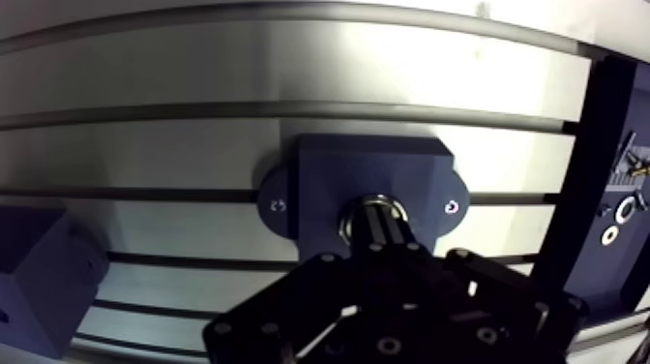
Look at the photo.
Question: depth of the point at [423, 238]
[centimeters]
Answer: 18.9 cm.

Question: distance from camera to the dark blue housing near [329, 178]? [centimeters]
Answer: 17.4 cm.

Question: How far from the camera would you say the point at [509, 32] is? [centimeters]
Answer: 16.9 cm.

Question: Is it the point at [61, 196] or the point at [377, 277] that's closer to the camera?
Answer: The point at [377, 277].

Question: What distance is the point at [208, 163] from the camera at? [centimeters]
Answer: 19.6 cm.

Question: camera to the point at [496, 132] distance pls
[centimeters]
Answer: 18.8 cm.

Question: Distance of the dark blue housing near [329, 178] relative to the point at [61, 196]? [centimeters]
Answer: 17.9 cm.

